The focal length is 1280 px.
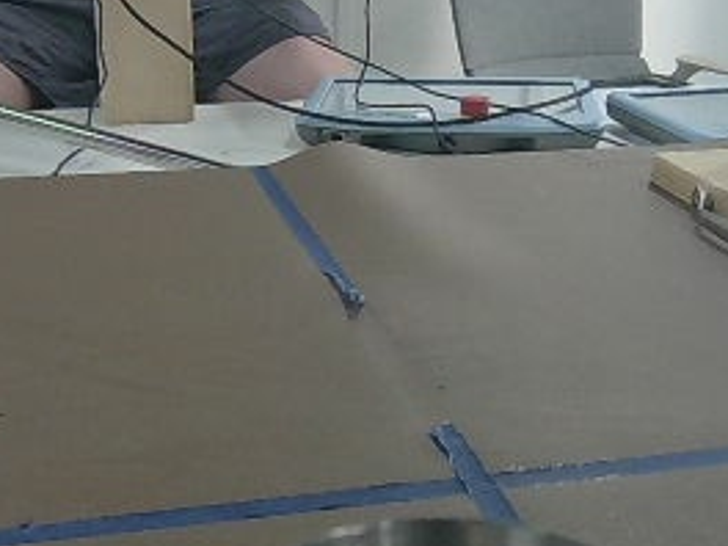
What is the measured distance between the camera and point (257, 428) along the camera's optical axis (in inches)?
16.83

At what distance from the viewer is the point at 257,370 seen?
18.71 inches

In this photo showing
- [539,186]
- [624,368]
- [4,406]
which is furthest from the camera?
[539,186]

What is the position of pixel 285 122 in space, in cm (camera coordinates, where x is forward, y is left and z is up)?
(134.2, 8.2, 15.7)

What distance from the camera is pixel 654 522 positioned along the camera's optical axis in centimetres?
37.3

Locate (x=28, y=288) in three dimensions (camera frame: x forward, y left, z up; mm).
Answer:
(557, 145, -7)

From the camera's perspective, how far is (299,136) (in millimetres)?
1256

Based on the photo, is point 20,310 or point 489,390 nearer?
point 489,390

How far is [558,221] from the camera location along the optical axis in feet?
2.17

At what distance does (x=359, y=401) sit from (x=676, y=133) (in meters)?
0.85

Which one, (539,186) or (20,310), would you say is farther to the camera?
(539,186)

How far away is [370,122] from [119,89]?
27.5 centimetres

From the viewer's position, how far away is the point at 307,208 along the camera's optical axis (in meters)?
0.68

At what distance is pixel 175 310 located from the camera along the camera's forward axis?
534 millimetres

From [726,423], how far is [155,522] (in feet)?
0.65

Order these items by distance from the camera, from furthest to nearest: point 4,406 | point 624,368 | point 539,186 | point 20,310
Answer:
point 539,186
point 20,310
point 624,368
point 4,406

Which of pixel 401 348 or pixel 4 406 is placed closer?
pixel 4 406

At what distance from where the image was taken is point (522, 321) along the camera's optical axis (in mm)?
524

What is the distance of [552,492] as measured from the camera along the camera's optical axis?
15.30 inches

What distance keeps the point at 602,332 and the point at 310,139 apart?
765 millimetres

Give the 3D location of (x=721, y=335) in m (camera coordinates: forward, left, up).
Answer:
(0.514, -0.143, -0.025)

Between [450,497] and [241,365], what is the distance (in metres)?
0.12

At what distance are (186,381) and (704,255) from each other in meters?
0.27
